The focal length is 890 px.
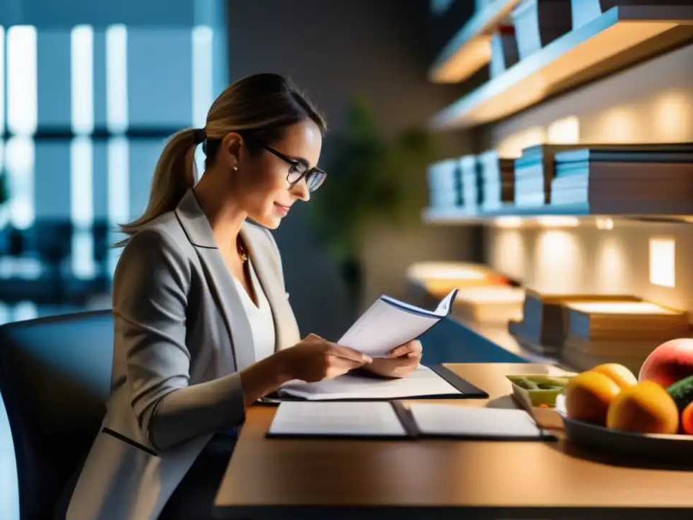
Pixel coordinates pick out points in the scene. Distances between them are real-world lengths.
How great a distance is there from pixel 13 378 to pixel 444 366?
89 cm

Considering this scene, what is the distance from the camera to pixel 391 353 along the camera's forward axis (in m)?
1.71

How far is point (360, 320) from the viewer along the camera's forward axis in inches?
60.7

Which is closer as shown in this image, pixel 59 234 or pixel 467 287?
pixel 467 287

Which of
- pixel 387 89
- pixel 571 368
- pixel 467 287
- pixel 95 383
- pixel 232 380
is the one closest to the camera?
pixel 232 380

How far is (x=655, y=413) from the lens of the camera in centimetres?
117

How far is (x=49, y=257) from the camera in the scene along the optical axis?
1050cm

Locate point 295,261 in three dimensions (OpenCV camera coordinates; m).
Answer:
(-0.31, 0.01, 5.46)

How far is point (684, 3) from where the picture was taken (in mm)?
1958

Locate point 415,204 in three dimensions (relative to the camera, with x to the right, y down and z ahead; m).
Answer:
(0.41, -0.33, 5.31)

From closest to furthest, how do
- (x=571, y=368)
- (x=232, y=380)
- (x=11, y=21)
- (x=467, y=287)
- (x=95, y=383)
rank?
(x=232, y=380) → (x=95, y=383) → (x=571, y=368) → (x=467, y=287) → (x=11, y=21)

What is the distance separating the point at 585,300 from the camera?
250 centimetres

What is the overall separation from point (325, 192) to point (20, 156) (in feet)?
20.6

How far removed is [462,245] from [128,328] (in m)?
3.96

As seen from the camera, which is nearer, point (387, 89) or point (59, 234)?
point (387, 89)

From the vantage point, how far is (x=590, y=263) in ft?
9.97

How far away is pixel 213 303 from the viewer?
168cm

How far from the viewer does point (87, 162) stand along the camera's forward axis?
404 inches

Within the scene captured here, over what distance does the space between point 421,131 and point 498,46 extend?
2.07m

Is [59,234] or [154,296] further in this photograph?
[59,234]

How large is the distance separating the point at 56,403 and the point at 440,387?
0.71 m

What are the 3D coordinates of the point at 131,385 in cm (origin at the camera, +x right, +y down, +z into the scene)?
(-36, 21, 148)

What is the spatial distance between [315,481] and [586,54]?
1693 millimetres
